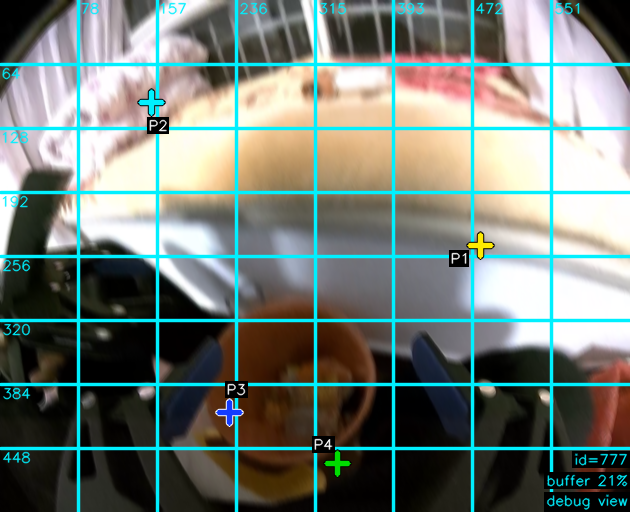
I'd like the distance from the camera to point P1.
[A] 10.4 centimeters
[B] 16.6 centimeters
B
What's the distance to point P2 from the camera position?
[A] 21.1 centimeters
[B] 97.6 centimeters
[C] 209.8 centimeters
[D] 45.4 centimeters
D
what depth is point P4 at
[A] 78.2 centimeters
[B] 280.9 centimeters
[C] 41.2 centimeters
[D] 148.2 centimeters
C
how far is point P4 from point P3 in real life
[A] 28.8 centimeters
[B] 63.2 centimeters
A
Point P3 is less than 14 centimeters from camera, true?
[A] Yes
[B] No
B
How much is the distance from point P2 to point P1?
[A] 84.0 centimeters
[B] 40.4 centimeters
A
